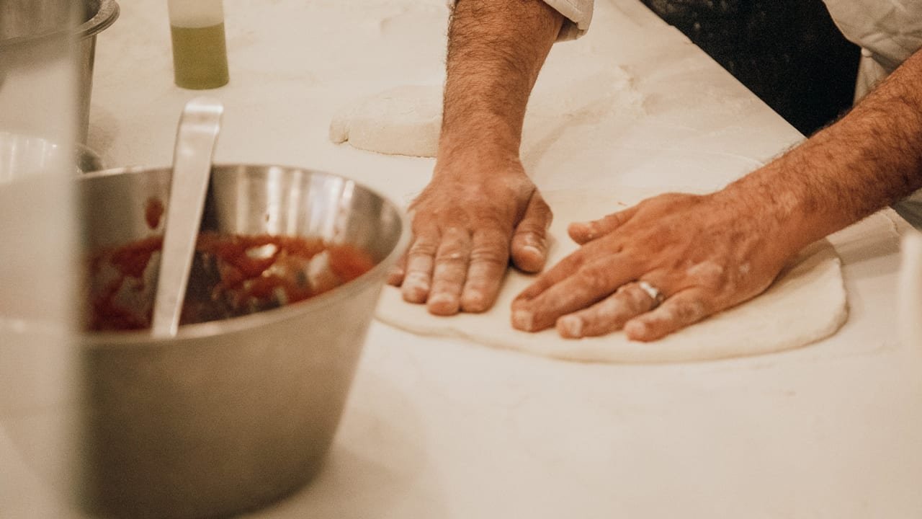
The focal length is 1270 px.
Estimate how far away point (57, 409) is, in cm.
66.0
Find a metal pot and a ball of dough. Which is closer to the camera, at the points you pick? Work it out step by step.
Metal pot: at (230, 367), depth: about 66.5 cm
Ball of dough: at (392, 121), depth: about 131.6 cm
Comparison: 66.5 < 131.6
Answer: metal pot
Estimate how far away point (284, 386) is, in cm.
69.5
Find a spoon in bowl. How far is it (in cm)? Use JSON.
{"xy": [184, 207], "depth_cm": 74.9}
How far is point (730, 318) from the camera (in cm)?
100.0
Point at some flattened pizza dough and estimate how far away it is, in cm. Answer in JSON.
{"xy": [704, 340], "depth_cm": 95.9}
